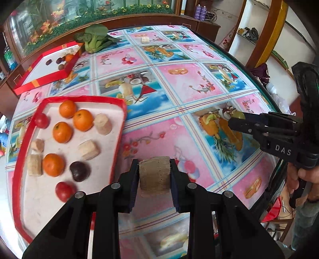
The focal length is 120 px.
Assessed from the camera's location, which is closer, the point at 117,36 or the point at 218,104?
the point at 218,104

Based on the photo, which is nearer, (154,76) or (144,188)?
(144,188)

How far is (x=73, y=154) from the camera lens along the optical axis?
0.529 ft

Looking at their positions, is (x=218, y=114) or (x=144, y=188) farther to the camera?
(x=218, y=114)

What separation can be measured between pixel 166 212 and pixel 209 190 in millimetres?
68

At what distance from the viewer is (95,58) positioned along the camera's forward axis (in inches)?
11.71

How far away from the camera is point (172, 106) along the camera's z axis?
218mm

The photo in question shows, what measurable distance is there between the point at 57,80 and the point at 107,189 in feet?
1.164

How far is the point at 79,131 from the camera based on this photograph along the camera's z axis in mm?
181

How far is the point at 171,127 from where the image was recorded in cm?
19.7

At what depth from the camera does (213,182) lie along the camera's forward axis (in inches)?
6.10

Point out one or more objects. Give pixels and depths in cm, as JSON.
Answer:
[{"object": "leafy green vegetable", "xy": [94, 39], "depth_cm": 27.5}, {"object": "grape", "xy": [239, 115], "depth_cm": 14.9}, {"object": "beige cylindrical fruit chunk", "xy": [154, 176], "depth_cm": 9.8}]

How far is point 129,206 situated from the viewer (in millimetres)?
67

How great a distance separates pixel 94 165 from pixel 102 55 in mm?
333

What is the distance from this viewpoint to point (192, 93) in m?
0.238

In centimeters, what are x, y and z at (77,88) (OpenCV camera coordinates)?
(-17.6, -9.8, 23.3)

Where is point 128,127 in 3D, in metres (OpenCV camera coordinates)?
(-0.039, -0.006, 0.193)

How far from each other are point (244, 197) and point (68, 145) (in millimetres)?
301
